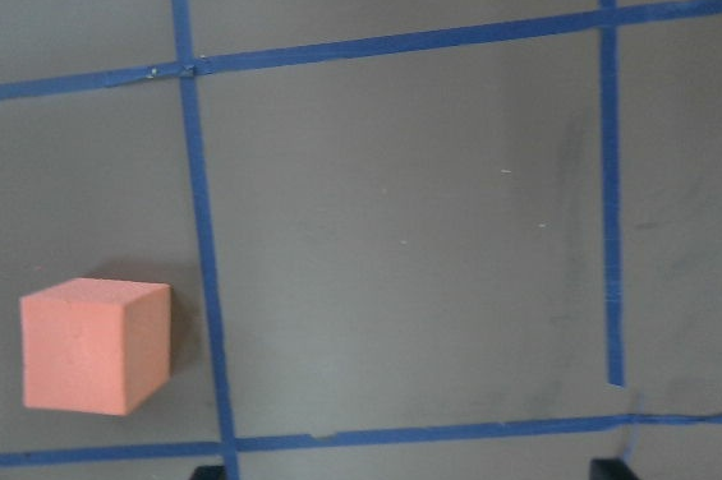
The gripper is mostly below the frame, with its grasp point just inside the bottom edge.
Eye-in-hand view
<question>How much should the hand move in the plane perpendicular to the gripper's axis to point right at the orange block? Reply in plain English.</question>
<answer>In its own frame, the gripper should go toward the orange block by 15.2 centimeters left and 0.5 centimeters up.</answer>
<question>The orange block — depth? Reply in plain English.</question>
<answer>The distance from the camera to the orange block is 31.0 centimeters.</answer>
